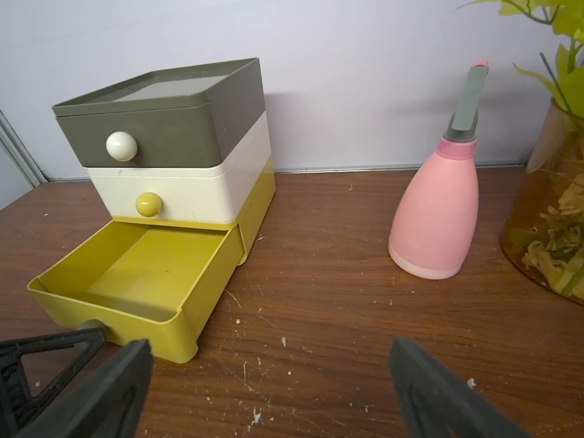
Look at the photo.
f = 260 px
**Question:** If this photo were printed on thin paper and viewed through the back against a light, would the potted plant at pixel <561, 234> appear to the left or right of the pink bottle at pixel <432, 232>?
**Answer:** left

**Question:** In a frame centered on the pink bottle at pixel <432, 232> with image x pointing right, is the x coordinate of the potted plant at pixel <561, 234> negative or positive?
**Answer:** positive

